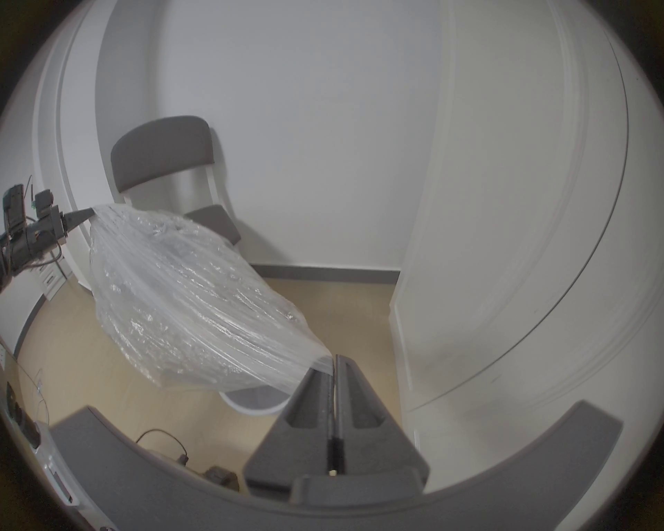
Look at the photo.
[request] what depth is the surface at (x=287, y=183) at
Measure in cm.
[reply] about 62.2 centimeters
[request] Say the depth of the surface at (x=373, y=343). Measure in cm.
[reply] about 65.2 centimeters
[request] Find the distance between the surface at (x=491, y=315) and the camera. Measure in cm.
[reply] about 18.1 centimeters
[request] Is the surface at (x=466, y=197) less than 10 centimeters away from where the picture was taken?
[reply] no
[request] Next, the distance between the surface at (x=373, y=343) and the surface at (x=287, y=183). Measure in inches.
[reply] about 27.4 inches
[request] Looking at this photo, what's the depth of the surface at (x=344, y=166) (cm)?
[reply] about 57.3 centimeters
